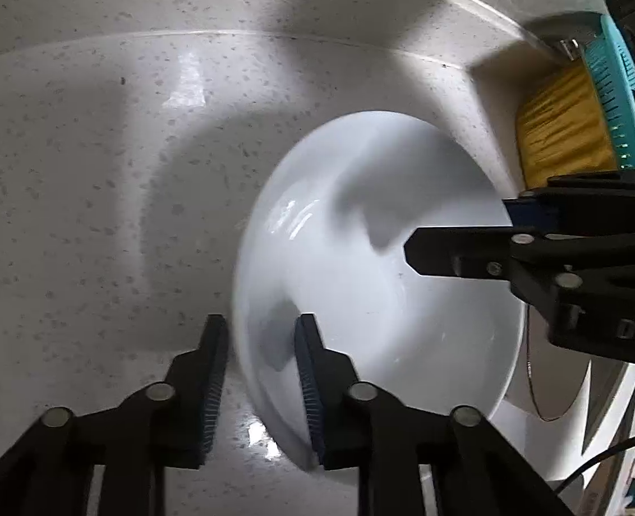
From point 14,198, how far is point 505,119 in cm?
37.6

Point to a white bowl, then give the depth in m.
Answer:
(383, 271), 0.162 m

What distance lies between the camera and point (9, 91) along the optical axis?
101mm

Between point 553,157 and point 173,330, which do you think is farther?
point 553,157

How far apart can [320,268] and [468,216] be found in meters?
0.080

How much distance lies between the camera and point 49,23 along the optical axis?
9.9 cm

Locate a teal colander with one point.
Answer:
[613, 92]

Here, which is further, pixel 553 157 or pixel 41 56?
pixel 553 157

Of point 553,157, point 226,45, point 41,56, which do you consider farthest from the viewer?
point 553,157

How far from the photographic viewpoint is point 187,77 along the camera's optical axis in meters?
0.146

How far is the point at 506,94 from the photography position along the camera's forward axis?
0.961 feet

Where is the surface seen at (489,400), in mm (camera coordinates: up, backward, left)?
(-65, -137, -82)

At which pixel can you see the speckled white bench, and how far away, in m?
(18,215), 0.104 m

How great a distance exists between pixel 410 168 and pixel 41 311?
0.168 metres

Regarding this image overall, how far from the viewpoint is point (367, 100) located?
19.7 cm

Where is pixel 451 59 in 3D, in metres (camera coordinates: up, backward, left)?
(0.159, -0.237, -0.118)

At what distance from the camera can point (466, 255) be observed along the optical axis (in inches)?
4.95

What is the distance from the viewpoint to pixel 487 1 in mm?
175

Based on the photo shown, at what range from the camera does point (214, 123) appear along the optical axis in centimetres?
15.0

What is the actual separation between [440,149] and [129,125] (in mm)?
139

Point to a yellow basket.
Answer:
(557,125)
